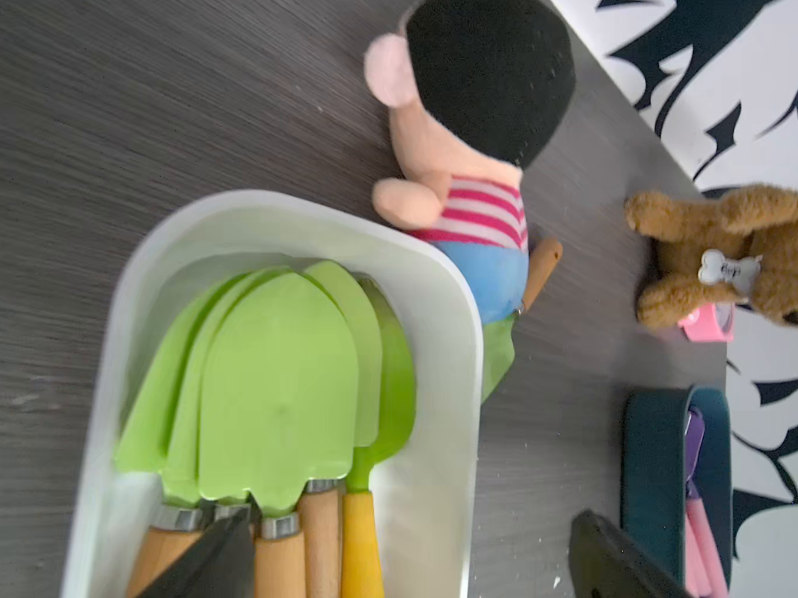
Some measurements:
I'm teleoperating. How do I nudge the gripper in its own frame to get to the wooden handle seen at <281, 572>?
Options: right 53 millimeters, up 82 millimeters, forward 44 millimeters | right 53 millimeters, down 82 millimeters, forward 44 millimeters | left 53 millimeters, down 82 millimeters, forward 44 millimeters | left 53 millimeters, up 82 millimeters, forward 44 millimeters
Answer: left 53 millimeters, down 82 millimeters, forward 44 millimeters
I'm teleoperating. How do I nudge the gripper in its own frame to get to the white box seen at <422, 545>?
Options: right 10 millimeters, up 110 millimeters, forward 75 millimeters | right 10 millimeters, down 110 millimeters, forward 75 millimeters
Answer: right 10 millimeters, down 110 millimeters, forward 75 millimeters
